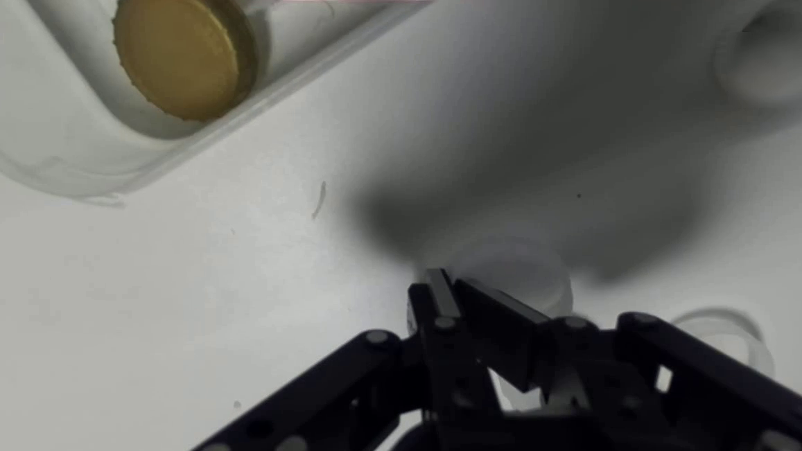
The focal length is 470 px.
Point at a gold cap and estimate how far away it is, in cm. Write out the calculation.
Position in the image: (185, 39)
Edges: (120, 60), (257, 60)
Apparent size = 257 − 120 = 137 px
Actual size ≈ 3.8 cm
Depth = focal length × actual size / apparent size = 470 × 3.8 / 137 = 13.0 cm
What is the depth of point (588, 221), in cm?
15.7
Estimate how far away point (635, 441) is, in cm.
7.7
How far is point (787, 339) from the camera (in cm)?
16.7
